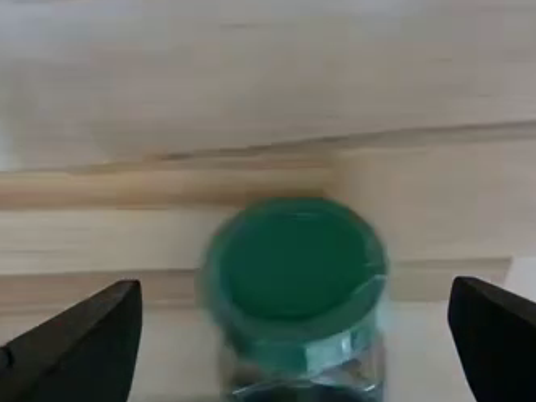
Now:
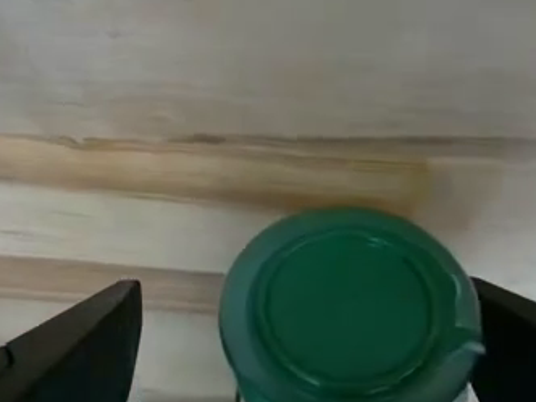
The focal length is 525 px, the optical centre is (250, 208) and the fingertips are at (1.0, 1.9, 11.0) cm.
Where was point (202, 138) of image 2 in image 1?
[174, 156]
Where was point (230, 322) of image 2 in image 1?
[209, 287]
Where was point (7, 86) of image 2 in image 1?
[30, 132]
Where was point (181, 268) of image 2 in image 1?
[163, 267]
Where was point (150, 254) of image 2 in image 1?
[138, 257]
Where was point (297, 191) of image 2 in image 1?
[247, 189]
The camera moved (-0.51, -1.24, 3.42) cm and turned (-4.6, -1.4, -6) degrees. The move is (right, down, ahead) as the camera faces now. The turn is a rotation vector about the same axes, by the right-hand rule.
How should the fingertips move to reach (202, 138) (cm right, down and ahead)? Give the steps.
Match in image 1: (174, 156)
Lens distortion: small
Without the rotation = (174, 156) rotated by (4.6, 1.4, 6) degrees = (194, 106)
Shift in y = 106 - 138 = -32 px
Pixels from centre = 106 - 208 = -102 px
Depth = (focal length * move down - pixels from centre * move ahead) / shift = (525 * (-1.24) - (-102) * 3.42) / (-32) = (-651 - (-348.84)) / (-32) = -302.16 / (-32) = 9.4 cm
Right of the camera = (x - centre x) * depth / focal length = (202 - 250) * 9.4 / 525 = -0.9 cm
Down from the camera = (y - centre y) * depth / focal length = (138 - 208) * 9.4 / 525 = -1.3 cm
Offset = (right, down, depth) - fingertips = (-0.9, -1.3, 9.4) - (1.0, 1.9, 11.0) = (-1.9, -3.2, -1.6) cm
Between the fingers? no
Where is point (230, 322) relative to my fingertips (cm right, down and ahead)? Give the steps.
Match in image 1: (209, 287)
Lens distortion: small
Without the rotation = (209, 287) rotated by (4.6, 1.4, 6) degrees = (216, 240)
Shift in y = 240 - 322 = -82 px
Pixels from centre = 240 - 208 = 32 px
Depth = (focal length * move down - pixels from centre * move ahead) / shift = (525 * (-1.24) - 32 * 3.42) / (-82) = (-651 - 109.44) / (-82) = -760.44 / (-82) = 9.3 cm
Right of the camera = (x - centre x) * depth / focal length = (230 - 250) * 9.3 / 525 = -0.4 cm
Down from the camera = (y - centre y) * depth / focal length = (322 - 208) * 9.3 / 525 = 2.0 cm
Offset = (right, down, depth) - fingertips = (-0.4, 2.0, 9.3) - (1.0, 1.9, 11.0) = (-1.4, 0.1, -1.7) cm
Between the fingers? yes
